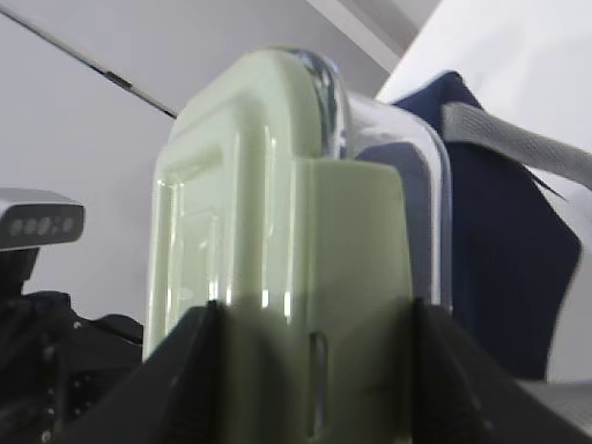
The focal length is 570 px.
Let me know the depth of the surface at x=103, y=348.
26.7 centimetres

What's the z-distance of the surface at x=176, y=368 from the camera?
8.9 centimetres

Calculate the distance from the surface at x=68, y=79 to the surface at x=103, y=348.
82.5 centimetres

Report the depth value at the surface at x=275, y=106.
11.6 centimetres

